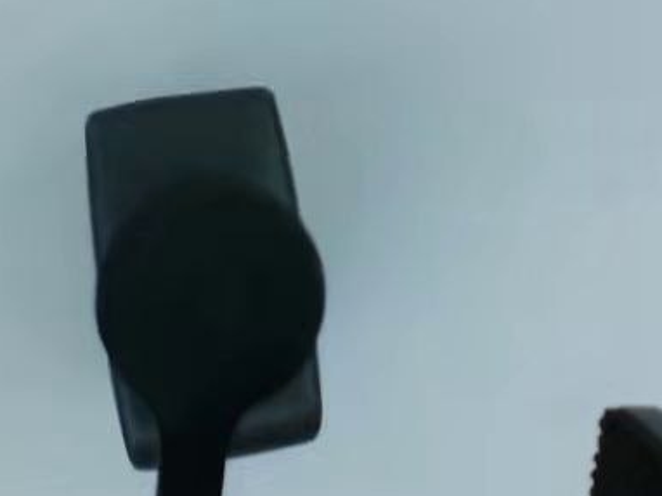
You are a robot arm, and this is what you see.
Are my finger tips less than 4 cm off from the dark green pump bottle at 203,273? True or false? true
